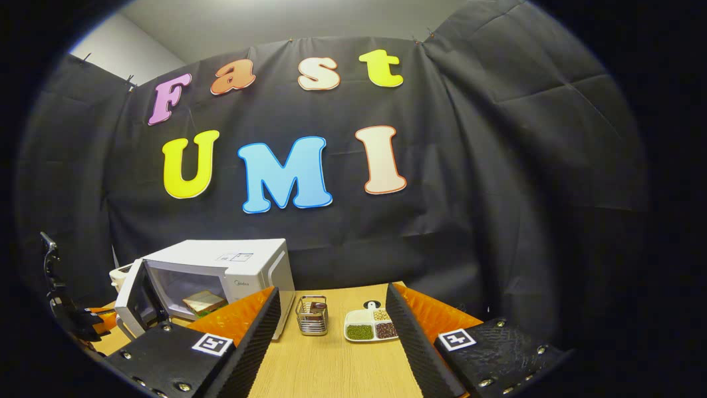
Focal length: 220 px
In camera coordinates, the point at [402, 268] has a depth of 0.78 meters.
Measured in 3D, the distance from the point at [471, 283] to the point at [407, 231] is 0.39 meters.
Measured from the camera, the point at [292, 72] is 0.78 meters away.
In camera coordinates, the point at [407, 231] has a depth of 0.80 meters.
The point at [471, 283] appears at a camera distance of 0.71 meters.
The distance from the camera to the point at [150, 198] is 0.64 meters.
